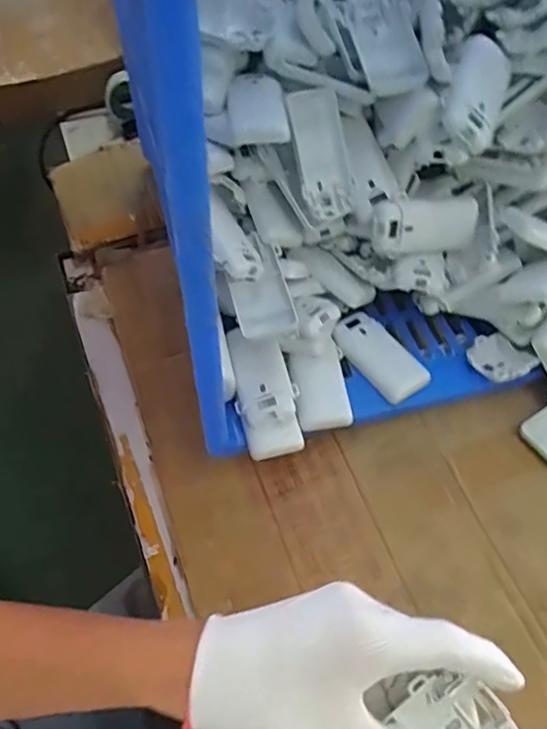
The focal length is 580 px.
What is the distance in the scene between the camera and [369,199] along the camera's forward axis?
49.0 centimetres

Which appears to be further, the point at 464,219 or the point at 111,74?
the point at 111,74

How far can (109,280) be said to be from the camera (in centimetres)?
61.8

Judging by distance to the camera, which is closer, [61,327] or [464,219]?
[464,219]

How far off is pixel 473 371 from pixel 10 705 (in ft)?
1.39

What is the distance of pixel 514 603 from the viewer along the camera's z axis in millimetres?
427

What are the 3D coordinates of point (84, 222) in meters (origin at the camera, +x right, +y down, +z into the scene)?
(-0.217, -0.162, 0.669)

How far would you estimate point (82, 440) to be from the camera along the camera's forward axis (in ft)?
7.04

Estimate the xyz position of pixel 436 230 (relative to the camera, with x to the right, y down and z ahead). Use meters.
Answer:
(0.137, -0.113, 0.497)

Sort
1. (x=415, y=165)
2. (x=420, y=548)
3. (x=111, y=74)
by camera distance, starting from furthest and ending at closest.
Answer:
(x=111, y=74) → (x=415, y=165) → (x=420, y=548)

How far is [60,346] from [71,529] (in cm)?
71.0

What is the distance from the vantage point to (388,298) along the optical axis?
542mm

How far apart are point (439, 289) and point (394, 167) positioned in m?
0.12

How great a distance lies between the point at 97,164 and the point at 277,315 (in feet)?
1.19

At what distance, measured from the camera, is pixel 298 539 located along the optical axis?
457 millimetres

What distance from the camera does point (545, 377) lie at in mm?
510

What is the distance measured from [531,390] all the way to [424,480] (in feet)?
0.42

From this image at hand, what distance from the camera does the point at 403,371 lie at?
0.49 meters

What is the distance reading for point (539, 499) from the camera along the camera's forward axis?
0.47 metres

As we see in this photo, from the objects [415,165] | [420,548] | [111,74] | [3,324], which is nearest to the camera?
[420,548]

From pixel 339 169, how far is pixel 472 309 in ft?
0.56

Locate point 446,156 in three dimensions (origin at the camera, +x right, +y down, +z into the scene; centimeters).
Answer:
(13.1, -15.8, 45.2)

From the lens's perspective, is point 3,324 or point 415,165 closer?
point 415,165
